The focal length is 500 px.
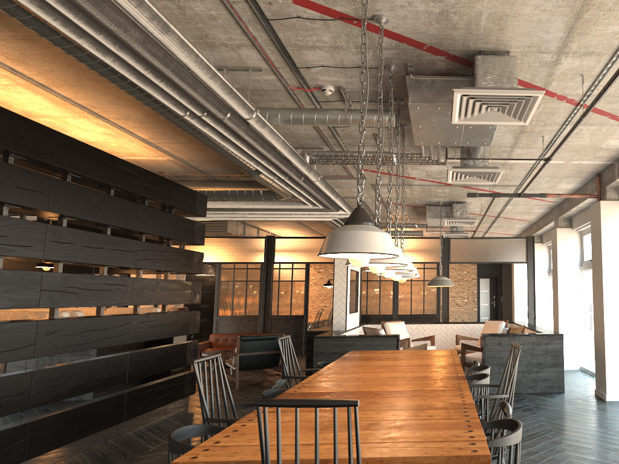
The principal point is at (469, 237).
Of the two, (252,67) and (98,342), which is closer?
(252,67)

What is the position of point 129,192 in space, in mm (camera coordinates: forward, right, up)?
(5183, -3499, 460)

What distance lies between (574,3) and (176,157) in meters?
5.32

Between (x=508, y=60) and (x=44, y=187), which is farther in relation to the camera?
(x=44, y=187)

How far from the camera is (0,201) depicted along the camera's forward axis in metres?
3.62

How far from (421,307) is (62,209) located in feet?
28.5

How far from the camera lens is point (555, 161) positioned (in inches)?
255

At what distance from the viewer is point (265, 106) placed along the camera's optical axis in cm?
457

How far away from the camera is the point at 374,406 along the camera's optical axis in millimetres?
2684

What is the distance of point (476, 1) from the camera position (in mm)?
2963

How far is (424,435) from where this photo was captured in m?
2.11

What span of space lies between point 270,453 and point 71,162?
3.87 metres

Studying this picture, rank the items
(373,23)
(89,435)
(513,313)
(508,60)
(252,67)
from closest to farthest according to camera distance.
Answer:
1. (373,23)
2. (508,60)
3. (252,67)
4. (89,435)
5. (513,313)

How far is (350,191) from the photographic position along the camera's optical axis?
27.1 ft

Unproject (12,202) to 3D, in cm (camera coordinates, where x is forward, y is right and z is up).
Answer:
(371, -337, 26)

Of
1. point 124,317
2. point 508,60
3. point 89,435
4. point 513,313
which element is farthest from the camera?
point 513,313

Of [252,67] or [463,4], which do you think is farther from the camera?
[252,67]

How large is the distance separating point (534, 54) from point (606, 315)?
4149 millimetres

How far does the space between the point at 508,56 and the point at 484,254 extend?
26.9 feet

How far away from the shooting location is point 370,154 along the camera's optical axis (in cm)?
543

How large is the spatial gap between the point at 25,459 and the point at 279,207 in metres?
4.38

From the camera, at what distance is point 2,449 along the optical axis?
363 cm

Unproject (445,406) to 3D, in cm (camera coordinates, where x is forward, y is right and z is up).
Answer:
(267, -12, -90)
